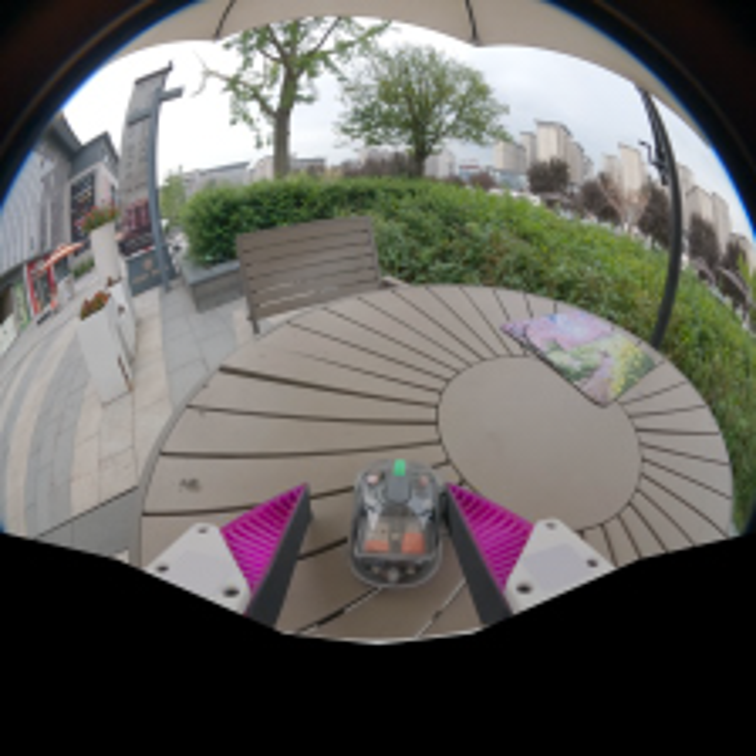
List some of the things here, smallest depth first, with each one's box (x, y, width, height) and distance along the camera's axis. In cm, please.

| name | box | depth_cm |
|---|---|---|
| colorful floral mouse pad | [503, 310, 152, 95] | 36.3 |
| brown slatted chair | [236, 216, 162, 118] | 92.1 |
| green tree | [159, 169, 30, 64] | 319.5 |

